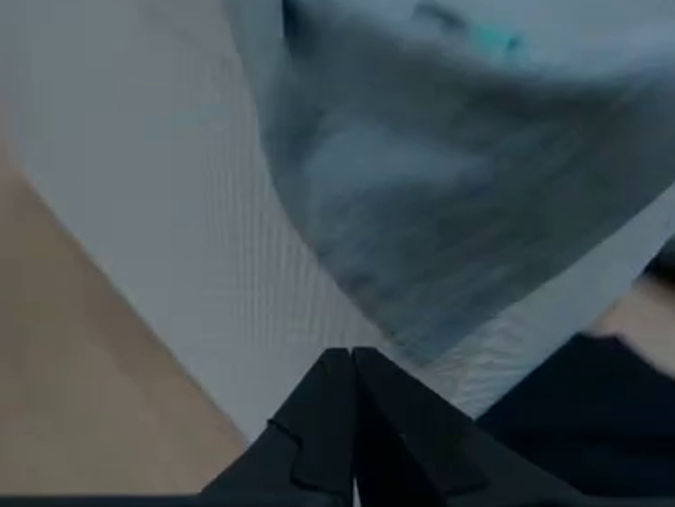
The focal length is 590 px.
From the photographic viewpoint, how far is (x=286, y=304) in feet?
0.620

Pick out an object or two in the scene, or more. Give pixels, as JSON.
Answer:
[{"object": "grey shirt", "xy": [472, 176]}]

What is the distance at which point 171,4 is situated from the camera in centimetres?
15.9

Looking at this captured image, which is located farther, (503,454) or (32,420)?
(32,420)

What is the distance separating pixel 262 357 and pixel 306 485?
0.552 ft

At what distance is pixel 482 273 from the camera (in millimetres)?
120

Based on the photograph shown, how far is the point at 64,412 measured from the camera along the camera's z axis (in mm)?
279

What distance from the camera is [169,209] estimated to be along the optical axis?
226 mm

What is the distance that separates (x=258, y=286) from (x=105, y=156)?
109 millimetres

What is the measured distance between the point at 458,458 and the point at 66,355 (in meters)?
0.287

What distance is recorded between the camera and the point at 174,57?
6.73 inches

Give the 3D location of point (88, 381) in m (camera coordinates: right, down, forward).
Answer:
(-0.128, 0.066, 0.294)

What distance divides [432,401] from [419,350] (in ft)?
0.157

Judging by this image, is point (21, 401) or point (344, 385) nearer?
point (344, 385)

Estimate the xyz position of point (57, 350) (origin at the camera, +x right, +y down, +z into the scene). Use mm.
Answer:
(-150, 52, 304)

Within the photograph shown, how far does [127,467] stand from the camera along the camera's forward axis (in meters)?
0.265

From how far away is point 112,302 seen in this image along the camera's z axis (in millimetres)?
333

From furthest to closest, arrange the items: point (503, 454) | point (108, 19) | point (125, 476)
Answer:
point (125, 476)
point (108, 19)
point (503, 454)
